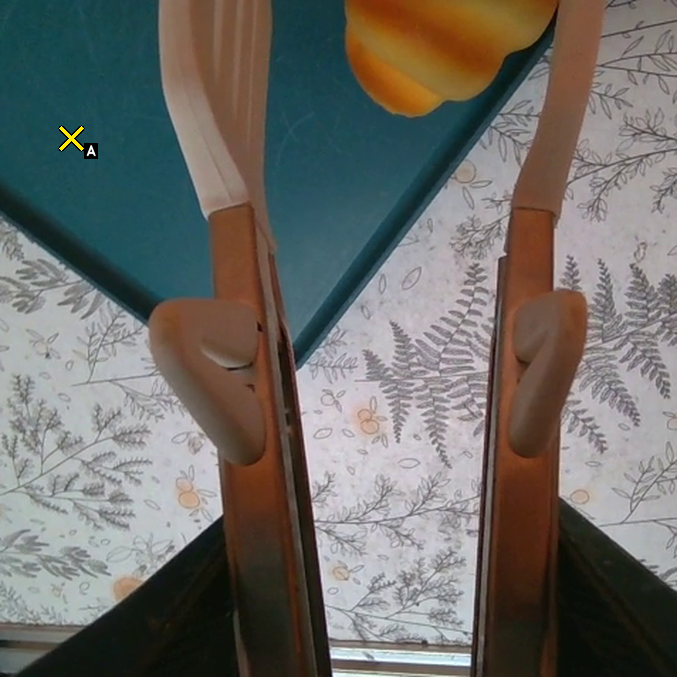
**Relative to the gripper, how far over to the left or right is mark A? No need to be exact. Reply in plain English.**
My estimate is 14cm to the left.

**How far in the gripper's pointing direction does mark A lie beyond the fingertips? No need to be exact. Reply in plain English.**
About 18cm along the axis.

